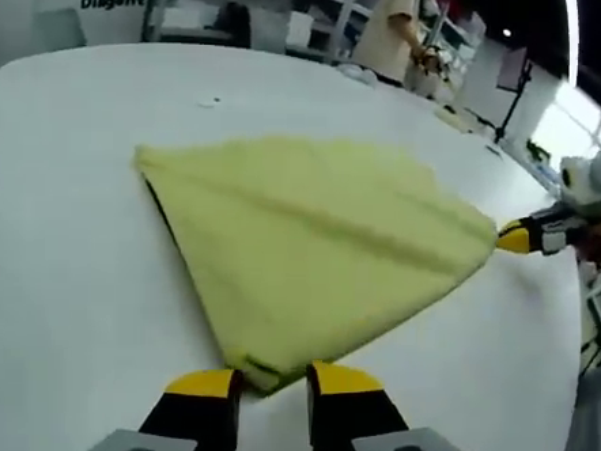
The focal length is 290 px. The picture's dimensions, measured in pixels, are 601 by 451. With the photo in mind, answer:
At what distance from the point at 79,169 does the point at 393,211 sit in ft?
0.943

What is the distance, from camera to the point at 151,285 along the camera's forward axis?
0.138 metres

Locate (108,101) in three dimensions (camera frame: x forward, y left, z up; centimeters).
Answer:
(29.2, 24.7, 16.9)

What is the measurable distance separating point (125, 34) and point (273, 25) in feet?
4.052

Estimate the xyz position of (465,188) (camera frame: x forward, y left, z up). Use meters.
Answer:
(0.459, -0.300, 0.070)

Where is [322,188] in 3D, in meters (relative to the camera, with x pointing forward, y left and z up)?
(0.258, -0.020, 0.034)

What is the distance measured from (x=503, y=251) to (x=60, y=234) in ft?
1.563

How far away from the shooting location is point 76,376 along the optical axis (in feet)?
0.284

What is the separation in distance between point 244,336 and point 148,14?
2.642 m

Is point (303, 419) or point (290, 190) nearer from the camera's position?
point (303, 419)

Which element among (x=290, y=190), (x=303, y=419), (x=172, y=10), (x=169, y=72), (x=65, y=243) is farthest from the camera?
(x=172, y=10)

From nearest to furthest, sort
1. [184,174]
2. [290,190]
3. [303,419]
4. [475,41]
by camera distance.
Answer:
[303,419] < [184,174] < [290,190] < [475,41]

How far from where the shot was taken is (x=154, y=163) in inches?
8.13

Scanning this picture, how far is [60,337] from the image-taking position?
95 mm

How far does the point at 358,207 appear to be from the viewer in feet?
0.821

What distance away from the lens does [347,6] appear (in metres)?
1.964

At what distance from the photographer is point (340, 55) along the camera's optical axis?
255.9 centimetres

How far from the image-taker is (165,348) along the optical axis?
11.7 cm

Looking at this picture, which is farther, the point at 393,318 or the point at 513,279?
the point at 513,279

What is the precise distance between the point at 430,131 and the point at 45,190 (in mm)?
851

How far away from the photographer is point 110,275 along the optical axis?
13.3 centimetres

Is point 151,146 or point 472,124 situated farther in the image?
point 472,124

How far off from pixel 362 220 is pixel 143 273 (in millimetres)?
167
